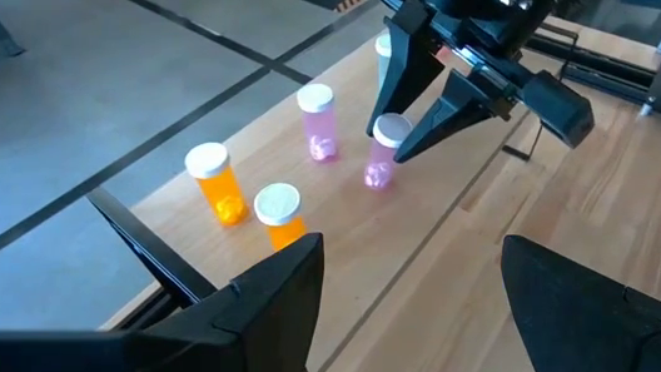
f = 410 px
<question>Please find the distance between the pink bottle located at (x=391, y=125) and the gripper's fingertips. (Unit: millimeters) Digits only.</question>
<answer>190</answer>
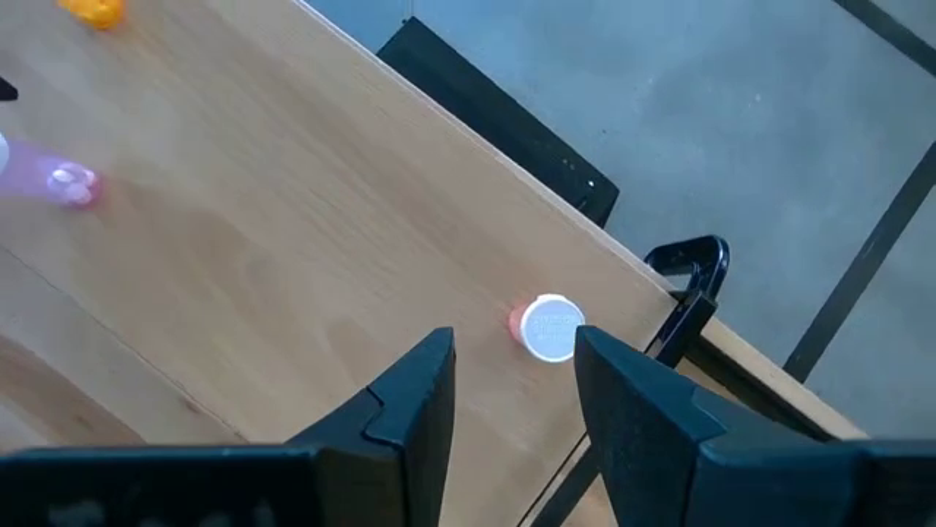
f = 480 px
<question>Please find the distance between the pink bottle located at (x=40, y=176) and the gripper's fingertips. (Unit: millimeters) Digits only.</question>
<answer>278</answer>
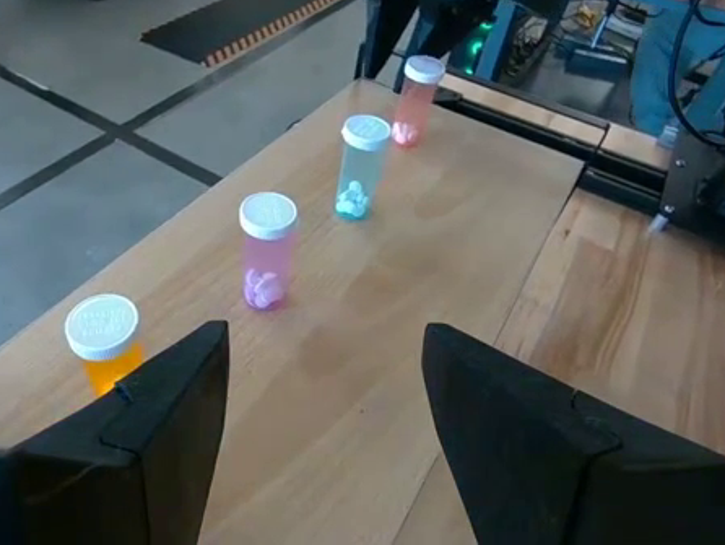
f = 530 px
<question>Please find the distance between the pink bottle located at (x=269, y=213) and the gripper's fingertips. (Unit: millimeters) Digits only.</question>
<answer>139</answer>
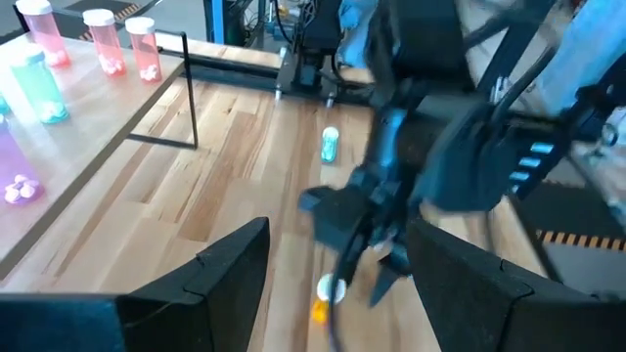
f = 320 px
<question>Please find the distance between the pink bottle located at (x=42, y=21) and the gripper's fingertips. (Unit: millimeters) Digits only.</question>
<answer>402</answer>
